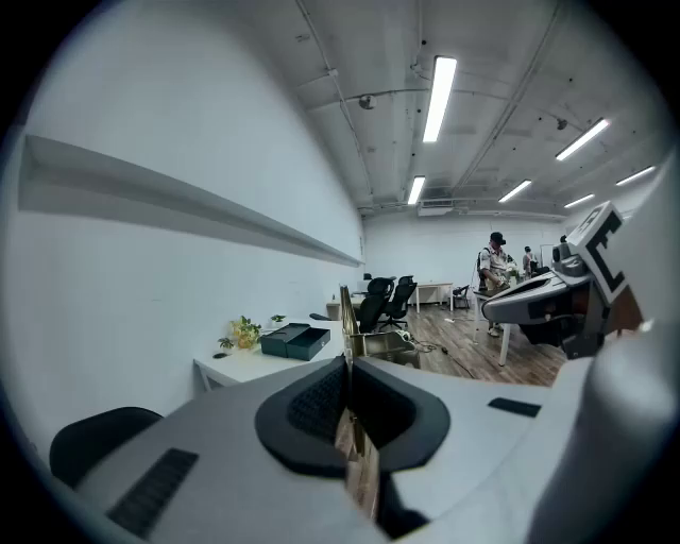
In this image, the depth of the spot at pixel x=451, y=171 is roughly 2844 mm.
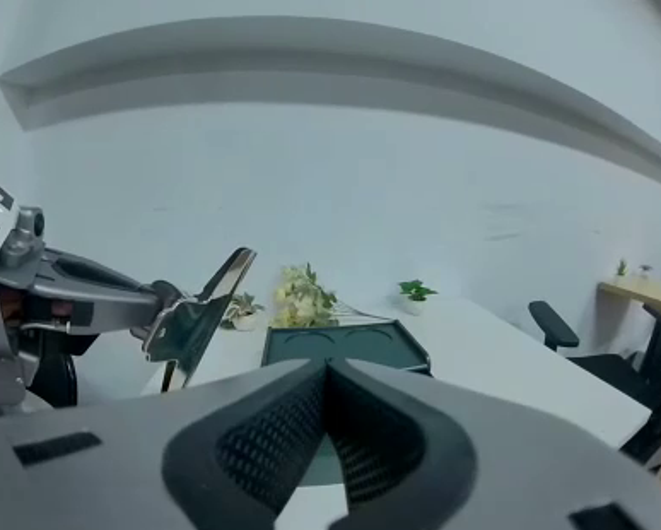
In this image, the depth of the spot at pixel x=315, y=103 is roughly 611 mm.
